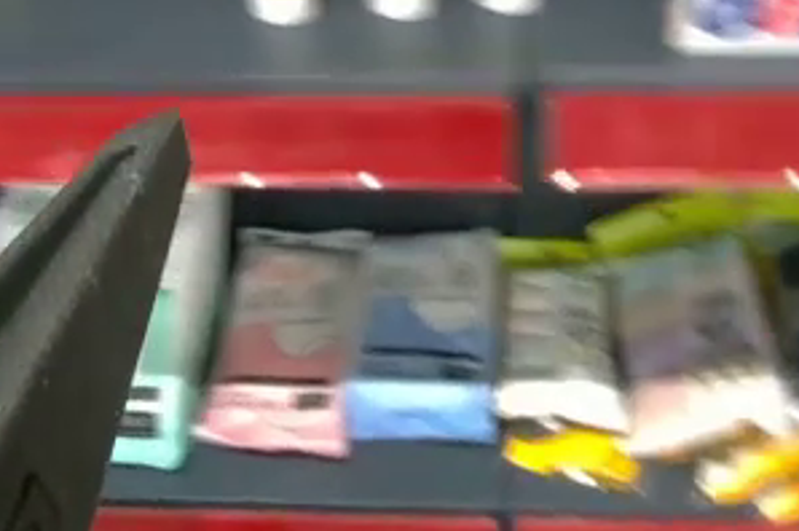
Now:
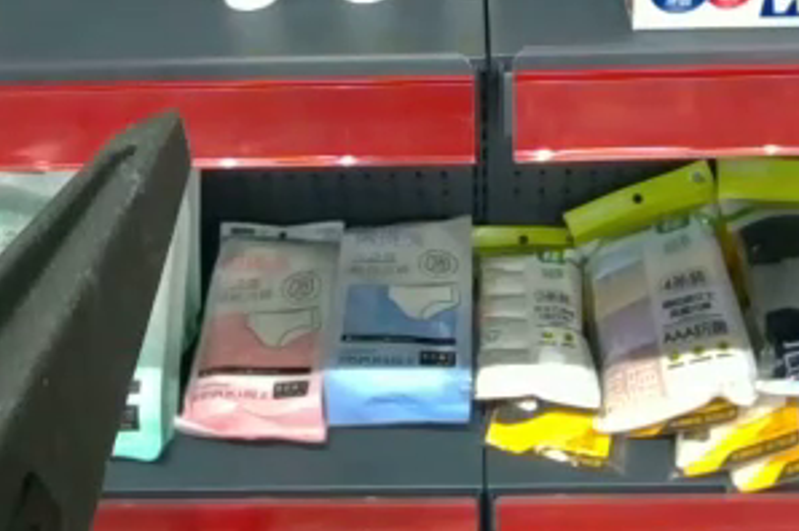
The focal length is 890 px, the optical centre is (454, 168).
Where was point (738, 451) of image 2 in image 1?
[767, 479]
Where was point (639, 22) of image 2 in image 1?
[685, 47]
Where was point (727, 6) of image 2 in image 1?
[778, 33]
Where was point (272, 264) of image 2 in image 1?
[295, 273]
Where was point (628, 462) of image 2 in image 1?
[653, 486]
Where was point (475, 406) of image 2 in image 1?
[498, 423]
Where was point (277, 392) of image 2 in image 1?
[298, 404]
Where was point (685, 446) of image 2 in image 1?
[712, 472]
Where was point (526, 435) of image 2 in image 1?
[548, 454]
